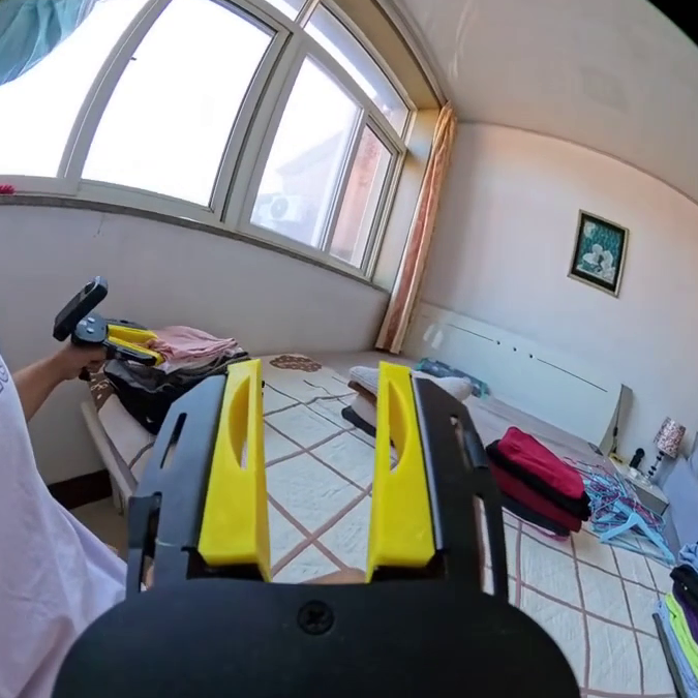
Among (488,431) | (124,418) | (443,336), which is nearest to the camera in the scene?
(124,418)

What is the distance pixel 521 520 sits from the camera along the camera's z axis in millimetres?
639

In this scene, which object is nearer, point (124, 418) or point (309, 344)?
point (124, 418)

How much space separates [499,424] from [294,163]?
1.967m

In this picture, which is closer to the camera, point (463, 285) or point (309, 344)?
point (309, 344)

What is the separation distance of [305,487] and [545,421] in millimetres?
2375

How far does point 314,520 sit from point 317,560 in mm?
94

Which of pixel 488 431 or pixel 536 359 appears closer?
pixel 488 431

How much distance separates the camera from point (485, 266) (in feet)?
8.126

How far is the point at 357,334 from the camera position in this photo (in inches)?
90.87

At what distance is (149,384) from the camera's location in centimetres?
55.6

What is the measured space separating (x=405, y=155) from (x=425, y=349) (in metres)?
1.900

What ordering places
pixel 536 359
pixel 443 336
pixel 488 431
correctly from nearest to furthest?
pixel 488 431 < pixel 536 359 < pixel 443 336

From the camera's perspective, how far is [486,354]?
8.079ft

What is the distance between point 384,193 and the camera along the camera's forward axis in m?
2.493

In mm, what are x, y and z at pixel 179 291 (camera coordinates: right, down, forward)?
(-665, -254, 1036)

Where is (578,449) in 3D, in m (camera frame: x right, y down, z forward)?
(1.563, 0.584, 1.529)

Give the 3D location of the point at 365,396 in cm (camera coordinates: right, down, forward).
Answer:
(5.5, 15.1, 92.9)

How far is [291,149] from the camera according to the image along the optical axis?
5.065ft

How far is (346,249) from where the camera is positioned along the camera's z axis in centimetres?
236.9

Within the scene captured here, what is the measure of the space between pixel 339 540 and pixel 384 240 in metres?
2.616

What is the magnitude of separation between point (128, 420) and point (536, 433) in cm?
206.4

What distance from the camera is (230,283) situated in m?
1.236
